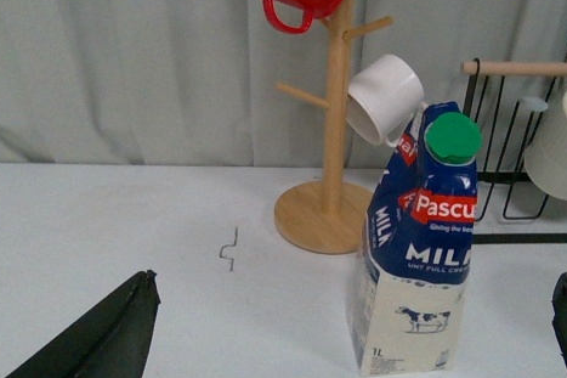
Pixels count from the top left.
1. what's the forward distance to the milk at (418,240) from the fingertips along the approach axis
15.3 cm in the pointing direction.
2. Is the milk at (418,240) left or right of the robot hand?
Right, as far as I can tell.
